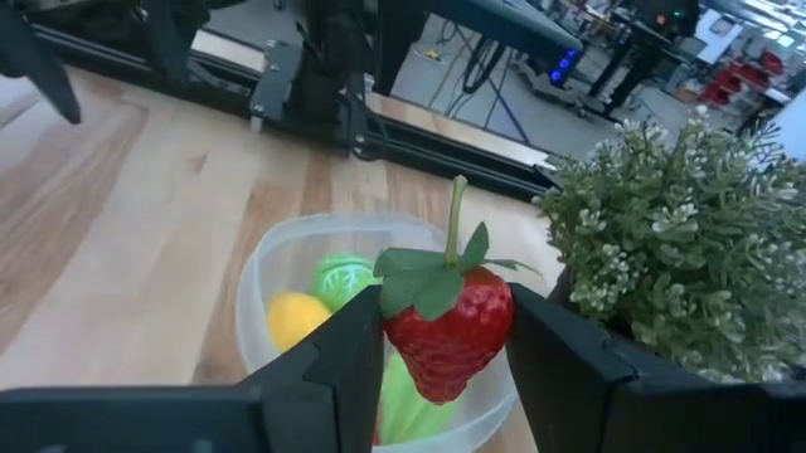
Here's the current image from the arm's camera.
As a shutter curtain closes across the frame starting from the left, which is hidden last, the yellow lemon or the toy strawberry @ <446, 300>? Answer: the toy strawberry
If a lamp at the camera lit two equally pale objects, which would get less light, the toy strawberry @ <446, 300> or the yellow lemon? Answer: the yellow lemon
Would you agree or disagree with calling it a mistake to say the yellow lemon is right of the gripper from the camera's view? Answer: agree
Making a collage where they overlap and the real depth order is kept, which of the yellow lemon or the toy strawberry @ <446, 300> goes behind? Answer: the yellow lemon
